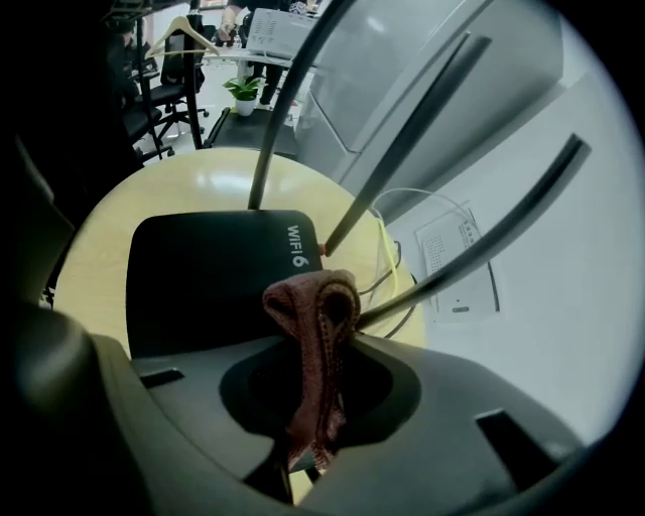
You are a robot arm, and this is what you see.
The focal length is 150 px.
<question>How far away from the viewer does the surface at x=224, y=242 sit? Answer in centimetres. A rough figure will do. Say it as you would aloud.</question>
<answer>Eleven centimetres</answer>
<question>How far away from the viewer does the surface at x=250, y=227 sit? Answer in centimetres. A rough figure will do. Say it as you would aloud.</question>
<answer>Thirteen centimetres</answer>
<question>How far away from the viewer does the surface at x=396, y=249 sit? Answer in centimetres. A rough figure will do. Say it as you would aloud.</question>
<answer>Twenty-five centimetres</answer>
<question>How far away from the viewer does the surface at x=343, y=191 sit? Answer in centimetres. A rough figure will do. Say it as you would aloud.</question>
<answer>Twenty-five centimetres</answer>
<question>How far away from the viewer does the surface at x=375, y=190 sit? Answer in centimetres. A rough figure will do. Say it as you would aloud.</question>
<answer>Nine centimetres</answer>
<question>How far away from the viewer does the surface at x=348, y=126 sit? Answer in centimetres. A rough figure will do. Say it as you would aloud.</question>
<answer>Thirty-three centimetres</answer>
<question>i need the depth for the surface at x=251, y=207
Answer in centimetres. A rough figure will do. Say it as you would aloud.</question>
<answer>Fourteen centimetres</answer>
